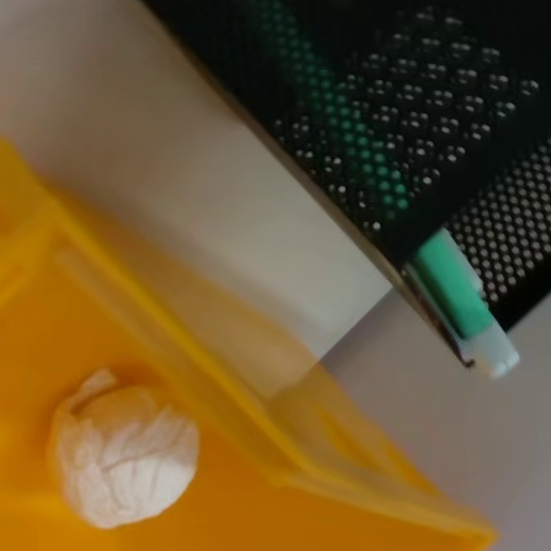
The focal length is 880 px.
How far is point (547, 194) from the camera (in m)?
0.24
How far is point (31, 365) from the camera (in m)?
0.29
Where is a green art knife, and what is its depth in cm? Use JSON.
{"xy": [451, 282], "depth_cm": 21.6}
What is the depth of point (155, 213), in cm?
28.1
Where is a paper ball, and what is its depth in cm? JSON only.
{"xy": [121, 449], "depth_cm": 29.8}
